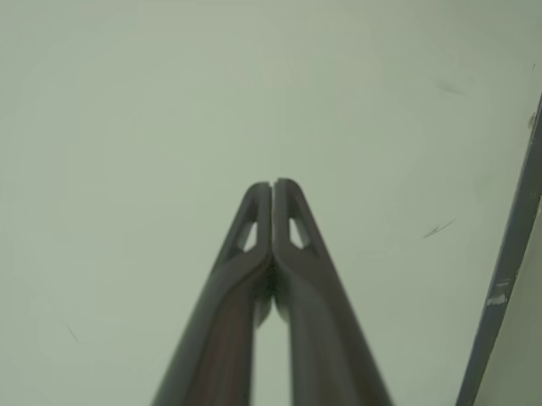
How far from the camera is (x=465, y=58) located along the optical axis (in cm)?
59.8

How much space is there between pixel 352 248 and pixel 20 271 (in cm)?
54.1

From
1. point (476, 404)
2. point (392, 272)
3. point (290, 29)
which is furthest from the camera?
point (476, 404)

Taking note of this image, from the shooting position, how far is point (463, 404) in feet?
3.796

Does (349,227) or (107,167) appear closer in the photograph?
(107,167)

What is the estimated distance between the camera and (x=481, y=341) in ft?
3.287

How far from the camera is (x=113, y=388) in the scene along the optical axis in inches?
34.07

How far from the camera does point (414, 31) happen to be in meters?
0.563

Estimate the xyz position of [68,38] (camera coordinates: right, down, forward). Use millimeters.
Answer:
(-238, -193, 493)

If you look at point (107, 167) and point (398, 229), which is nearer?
point (107, 167)

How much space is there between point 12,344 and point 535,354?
95.1 centimetres

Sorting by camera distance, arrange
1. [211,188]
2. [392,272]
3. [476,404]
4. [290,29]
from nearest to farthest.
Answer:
1. [290,29]
2. [211,188]
3. [392,272]
4. [476,404]

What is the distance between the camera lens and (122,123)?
0.564 m

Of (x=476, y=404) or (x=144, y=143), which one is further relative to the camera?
(x=476, y=404)

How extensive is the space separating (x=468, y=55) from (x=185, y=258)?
0.514 metres

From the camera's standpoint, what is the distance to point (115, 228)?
65.3 centimetres

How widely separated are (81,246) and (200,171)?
21.9cm

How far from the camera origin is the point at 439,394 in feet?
3.653

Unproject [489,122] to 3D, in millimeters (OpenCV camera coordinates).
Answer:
(329, -122, 668)

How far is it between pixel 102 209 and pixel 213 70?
0.856 feet

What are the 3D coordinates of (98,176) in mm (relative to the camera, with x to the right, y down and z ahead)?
(-240, -37, 599)

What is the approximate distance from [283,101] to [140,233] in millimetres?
295

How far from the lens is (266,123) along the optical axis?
1.985ft
